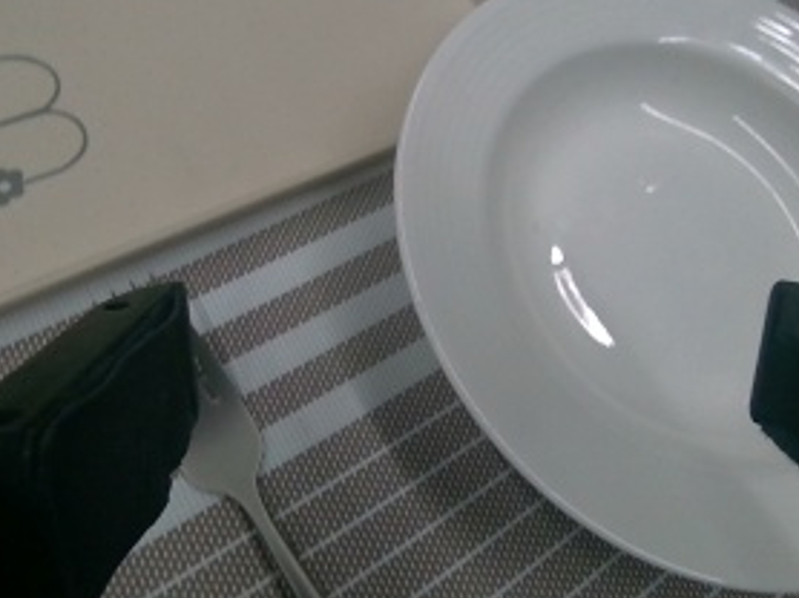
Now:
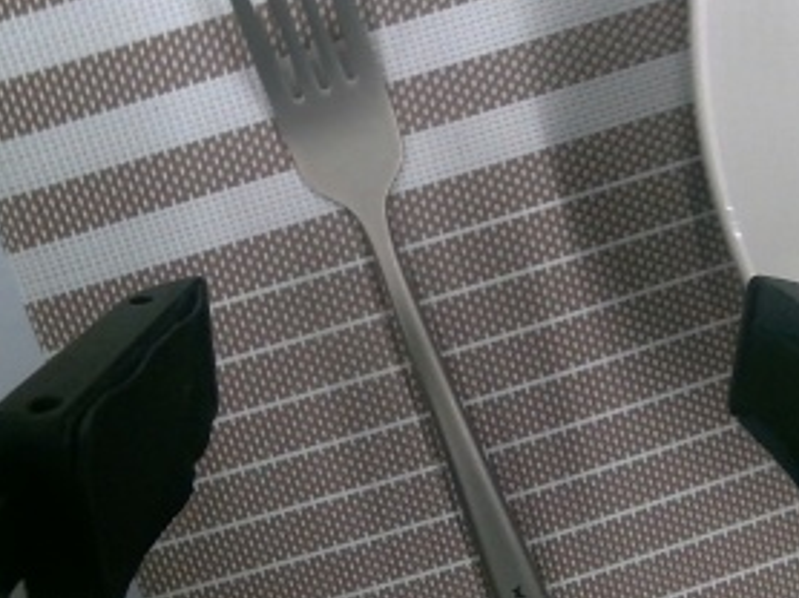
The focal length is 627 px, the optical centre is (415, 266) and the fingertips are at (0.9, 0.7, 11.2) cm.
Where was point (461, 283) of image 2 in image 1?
[329, 532]
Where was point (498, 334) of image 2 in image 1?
[368, 567]
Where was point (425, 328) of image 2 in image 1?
[308, 578]
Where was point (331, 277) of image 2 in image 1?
[223, 557]
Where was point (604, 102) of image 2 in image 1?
[396, 373]
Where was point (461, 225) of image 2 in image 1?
[318, 486]
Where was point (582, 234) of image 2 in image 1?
[409, 467]
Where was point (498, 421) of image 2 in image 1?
out of view
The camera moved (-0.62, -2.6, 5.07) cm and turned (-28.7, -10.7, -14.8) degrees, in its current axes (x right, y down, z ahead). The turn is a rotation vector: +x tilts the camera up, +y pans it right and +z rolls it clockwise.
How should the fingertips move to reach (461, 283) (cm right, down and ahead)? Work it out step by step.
Same point in image 1: (329, 532)
Lens distortion: small
With the camera's turn undone = (329, 532) rotated by (28.7, 10.7, 14.8) degrees = (429, 191)
Shift in y = 191 − 283 = -92 px
Pixels from centre = 191 − 266 = -75 px
Depth = (focal length × move down − pixels from centre × move ahead) ÷ shift = (627 × (-2.6) − (-75) × 5.07) ÷ (-92) = (-1630.2 − (-380.25)) ÷ (-92) = -1249.95 ÷ (-92) = 13.6 cm
Right of the camera = (x − centre x) × depth ÷ focal length = (461 − 415) × 13.6 ÷ 627 = 1.0 cm
Down from the camera = (y − centre y) × depth ÷ focal length = (283 − 266) × 13.6 ÷ 627 = 0.4 cm
Offset = (right, down, depth) − fingertips = (1.0, 0.4, 13.6) − (0.9, 0.7, 11.2) = (0.1, -0.3, 2.4) cm
Would closing now pinch that exact spot? no
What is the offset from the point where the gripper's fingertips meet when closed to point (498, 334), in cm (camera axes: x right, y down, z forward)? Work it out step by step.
Same point in image 1: (368, 567)
Lens distortion: small
With the camera's turn undone = (368, 567) rotated by (28.7, 10.7, 14.8) degrees = (456, 230)
Shift in y = 230 − 334 = -104 px
Pixels from centre = 230 − 266 = -36 px
Depth = (focal length × move down − pixels from centre × move ahead) ÷ shift = (627 × (-2.6) − (-36) × 5.07) ÷ (-104) = (-1630.2 − (-182.52)) ÷ (-104) = -1447.68 ÷ (-104) = 13.9 cm
Right of the camera = (x − centre x) × depth ÷ focal length = (498 − 415) × 13.9 ÷ 627 = 1.8 cm
Down from the camera = (y − centre y) × depth ÷ focal length = (334 − 266) × 13.9 ÷ 627 = 1.5 cm
Offset = (right, down, depth) − fingertips = (1.8, 1.5, 13.9) − (0.9, 0.7, 11.2) = (0.9, 0.8, 2.7) cm
Would closing now pinch that exact spot? no
